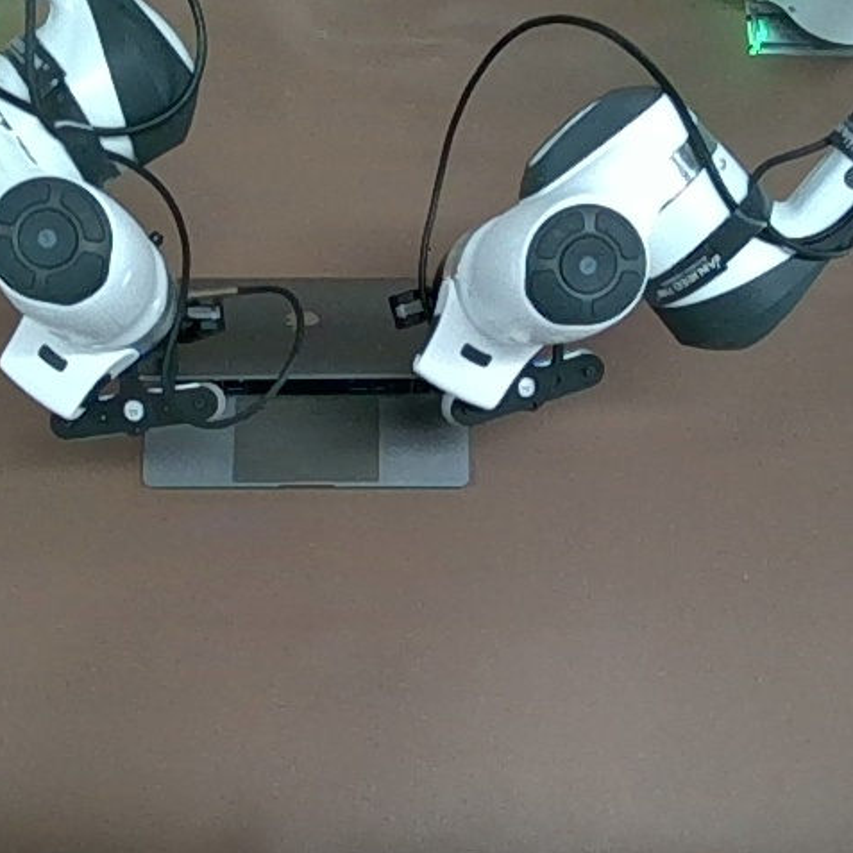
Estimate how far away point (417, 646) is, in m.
1.05
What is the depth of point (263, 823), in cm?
99.6
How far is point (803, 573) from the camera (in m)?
1.07
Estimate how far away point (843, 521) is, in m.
1.08
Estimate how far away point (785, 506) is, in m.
1.09
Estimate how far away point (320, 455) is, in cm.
109.6
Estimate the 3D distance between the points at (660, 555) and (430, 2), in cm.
63.4
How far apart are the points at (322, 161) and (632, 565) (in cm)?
51.4
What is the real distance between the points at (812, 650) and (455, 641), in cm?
32.0
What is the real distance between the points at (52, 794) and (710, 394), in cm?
71.0
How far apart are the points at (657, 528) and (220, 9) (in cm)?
71.0
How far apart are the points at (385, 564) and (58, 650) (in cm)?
30.4
